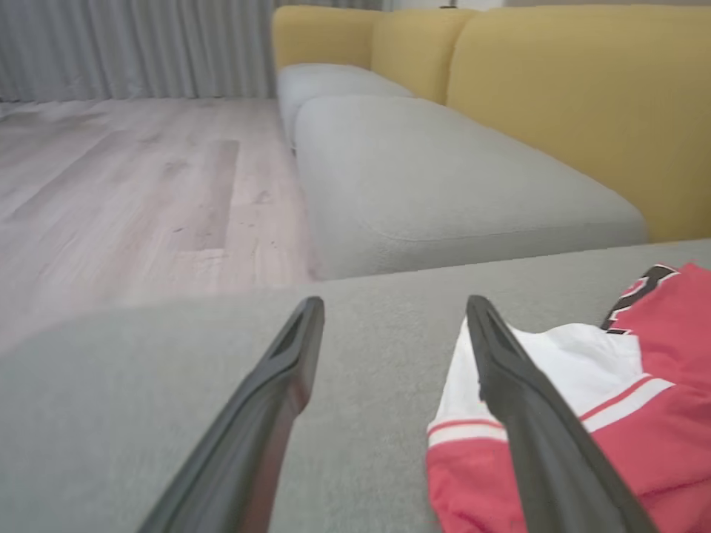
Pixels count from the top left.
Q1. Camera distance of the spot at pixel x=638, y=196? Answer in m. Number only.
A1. 0.68

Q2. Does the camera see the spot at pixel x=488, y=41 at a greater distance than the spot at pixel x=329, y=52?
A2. No.

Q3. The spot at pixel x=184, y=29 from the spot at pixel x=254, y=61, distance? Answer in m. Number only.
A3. 0.55

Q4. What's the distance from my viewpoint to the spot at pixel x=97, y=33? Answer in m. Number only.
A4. 2.89

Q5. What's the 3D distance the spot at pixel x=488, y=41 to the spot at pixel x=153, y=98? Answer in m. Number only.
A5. 2.96

